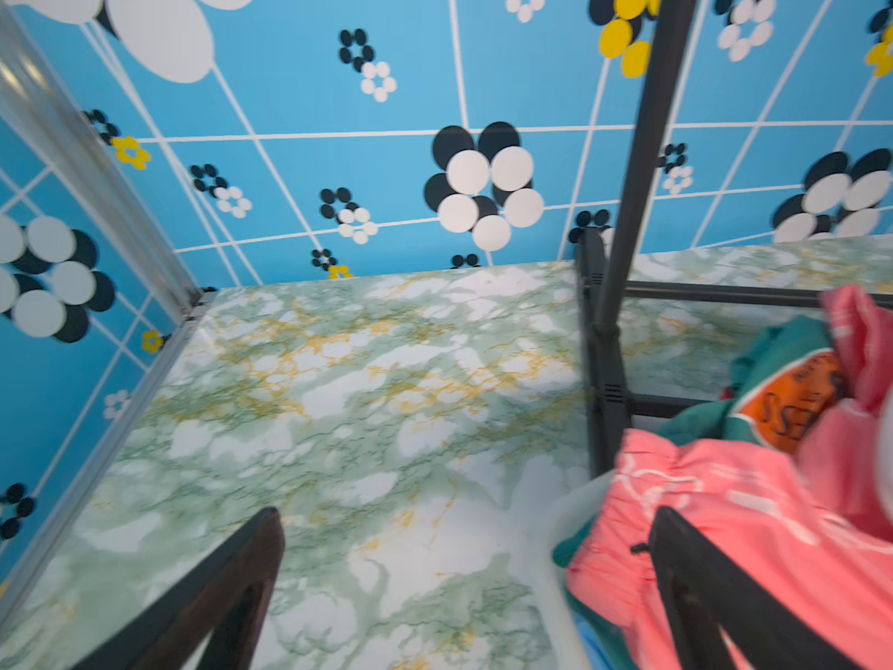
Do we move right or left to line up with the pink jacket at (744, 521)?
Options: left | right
right

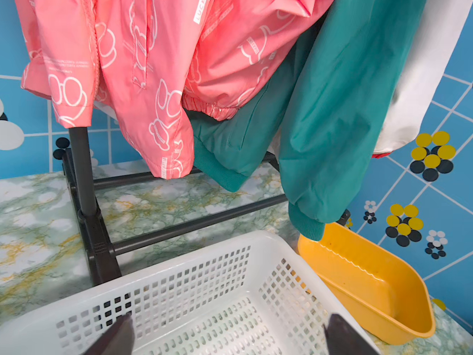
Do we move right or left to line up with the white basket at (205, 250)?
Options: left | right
left

